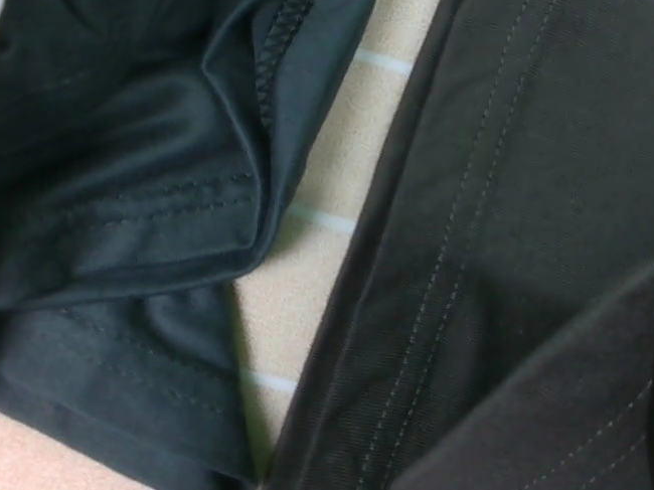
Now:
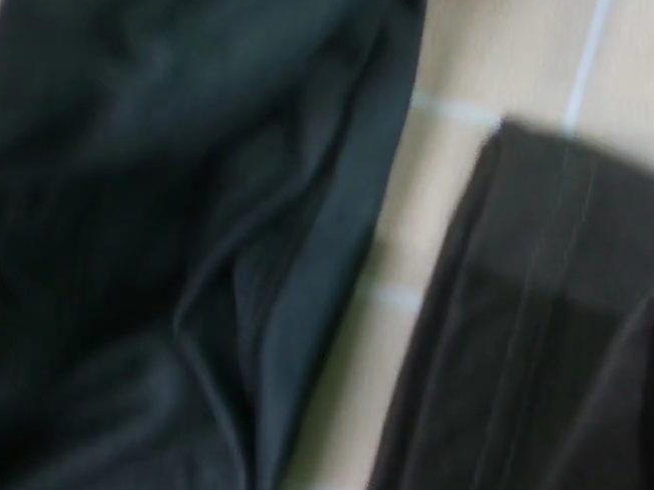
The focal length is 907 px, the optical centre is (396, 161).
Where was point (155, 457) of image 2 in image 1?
[186, 171]
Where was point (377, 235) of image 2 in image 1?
[375, 11]
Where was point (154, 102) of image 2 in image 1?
out of view
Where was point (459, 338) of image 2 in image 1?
[441, 102]
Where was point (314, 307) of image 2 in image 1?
[320, 58]
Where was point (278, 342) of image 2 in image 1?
[289, 83]
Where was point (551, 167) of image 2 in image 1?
out of view
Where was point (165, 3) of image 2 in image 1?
out of view
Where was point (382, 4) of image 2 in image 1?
out of view
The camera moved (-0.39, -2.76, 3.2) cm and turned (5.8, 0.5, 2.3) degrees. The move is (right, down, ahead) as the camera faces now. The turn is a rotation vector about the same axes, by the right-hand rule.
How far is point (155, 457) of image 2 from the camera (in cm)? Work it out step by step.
Match in image 1: (186, 171)
Lens distortion: small
With the camera's turn undone = (186, 171) rotated by (-5.8, -0.5, -2.3) degrees = (179, 272)
Disparity in y = 272 - 457 = -185 px
Pixels from centre = 272 - 161 = 111 px
Depth = (focal length * move down - pixels from centre * move ahead) / disparity = (907 * (-2.76) - 111 * 3.2) / (-185) = (-2503.32 - 355.2) / (-185) = -2858.52 / (-185) = 15.5 cm
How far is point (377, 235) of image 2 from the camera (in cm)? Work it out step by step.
Match in image 1: (375, 11)
Lens distortion: small
With the camera's turn undone = (375, 11) rotated by (-5.8, -0.5, -2.3) degrees = (363, 105)
Disparity in y = 105 - 235 = -130 px
Pixels from centre = 105 - 161 = -56 px
Depth = (focal length * move down - pixels from centre * move ahead) / disparity = (907 * (-2.76) - (-56) * 3.2) / (-130) = (-2503.32 - (-179.2)) / (-130) = -2324.12 / (-130) = 17.9 cm
